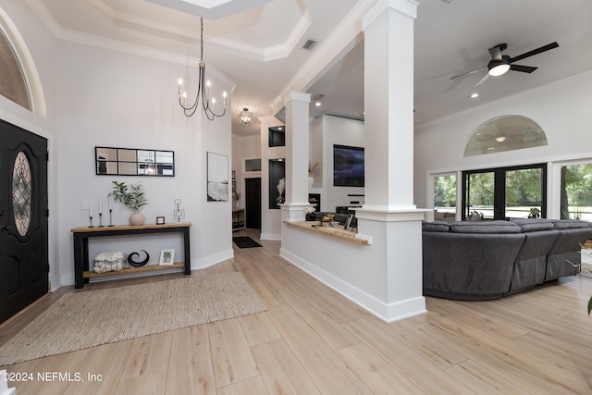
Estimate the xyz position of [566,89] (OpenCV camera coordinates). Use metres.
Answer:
(5.24, -2.10, 4.57)

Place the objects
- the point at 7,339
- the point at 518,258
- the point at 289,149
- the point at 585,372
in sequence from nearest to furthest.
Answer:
1. the point at 585,372
2. the point at 7,339
3. the point at 518,258
4. the point at 289,149

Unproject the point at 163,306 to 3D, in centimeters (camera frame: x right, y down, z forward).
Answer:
(-141, 116, 252)

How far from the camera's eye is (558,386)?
146 centimetres

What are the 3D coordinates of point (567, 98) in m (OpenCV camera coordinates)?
(5.26, -1.92, 4.58)

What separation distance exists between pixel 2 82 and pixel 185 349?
10.0 ft

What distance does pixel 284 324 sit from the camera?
217cm

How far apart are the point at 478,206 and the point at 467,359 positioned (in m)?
5.75

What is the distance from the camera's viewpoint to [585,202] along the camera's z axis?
4.47 metres

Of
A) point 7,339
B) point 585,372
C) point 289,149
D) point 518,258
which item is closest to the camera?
point 585,372

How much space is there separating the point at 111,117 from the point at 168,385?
3554 millimetres

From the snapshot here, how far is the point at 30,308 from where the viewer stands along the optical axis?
8.14 ft

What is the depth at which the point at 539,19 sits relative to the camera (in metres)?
2.91

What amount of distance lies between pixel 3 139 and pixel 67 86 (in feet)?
4.61

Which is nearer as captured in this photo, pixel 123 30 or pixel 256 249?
pixel 123 30

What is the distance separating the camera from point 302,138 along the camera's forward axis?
4.48m

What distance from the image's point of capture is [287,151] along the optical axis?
465cm

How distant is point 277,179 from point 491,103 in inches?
220

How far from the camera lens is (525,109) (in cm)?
515

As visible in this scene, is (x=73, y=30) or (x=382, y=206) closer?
(x=382, y=206)

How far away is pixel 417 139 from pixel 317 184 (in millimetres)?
3783

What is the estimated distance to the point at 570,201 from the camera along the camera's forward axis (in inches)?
184
